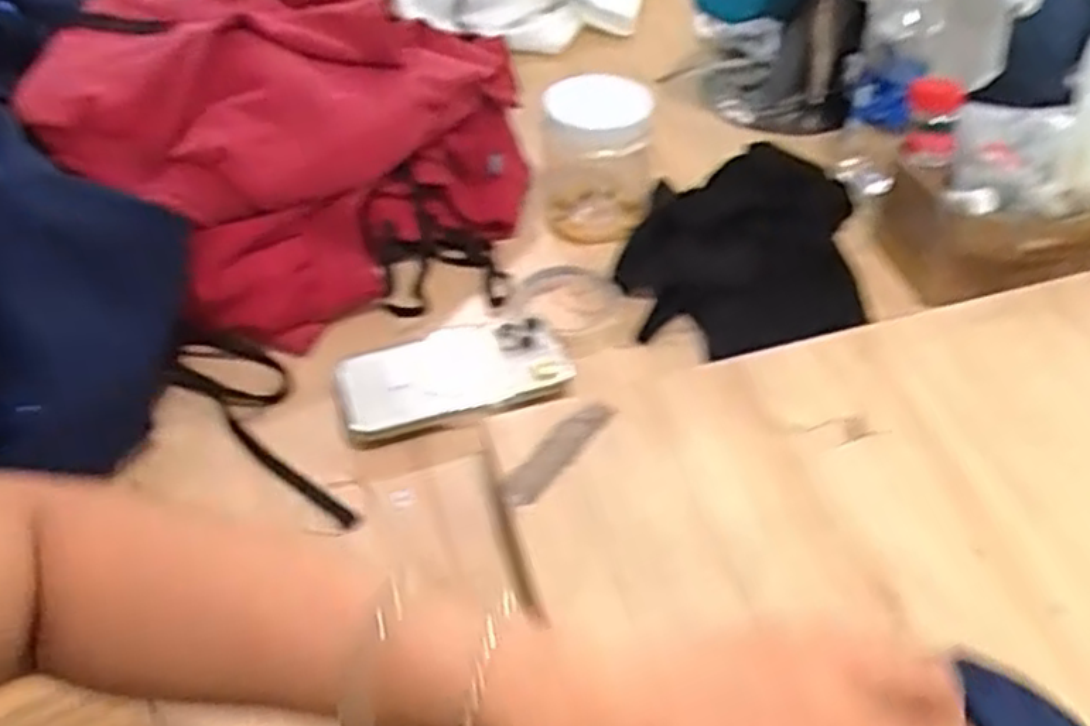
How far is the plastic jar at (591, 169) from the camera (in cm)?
89.5
